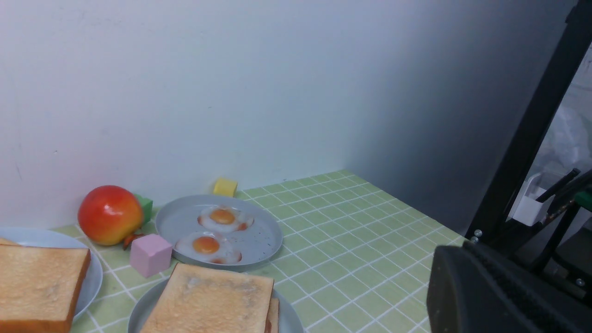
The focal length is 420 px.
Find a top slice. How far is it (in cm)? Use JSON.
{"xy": [214, 299], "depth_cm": 46.2}
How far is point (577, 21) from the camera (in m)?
0.655
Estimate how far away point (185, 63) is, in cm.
61.0
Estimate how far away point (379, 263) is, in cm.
73.4
